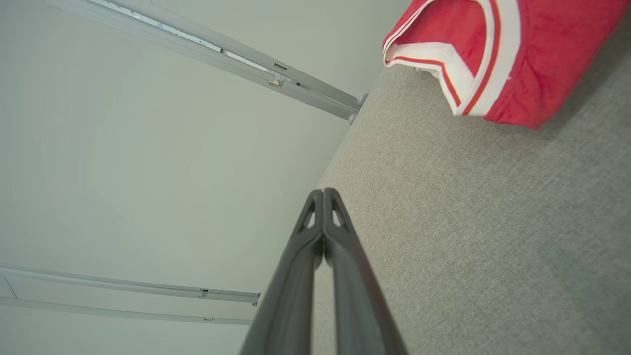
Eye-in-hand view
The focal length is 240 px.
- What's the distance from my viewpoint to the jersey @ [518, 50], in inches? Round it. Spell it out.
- five inches
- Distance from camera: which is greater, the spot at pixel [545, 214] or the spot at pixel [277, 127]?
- the spot at pixel [277, 127]
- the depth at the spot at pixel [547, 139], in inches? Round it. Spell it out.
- six inches
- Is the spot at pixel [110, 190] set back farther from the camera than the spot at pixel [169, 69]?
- yes
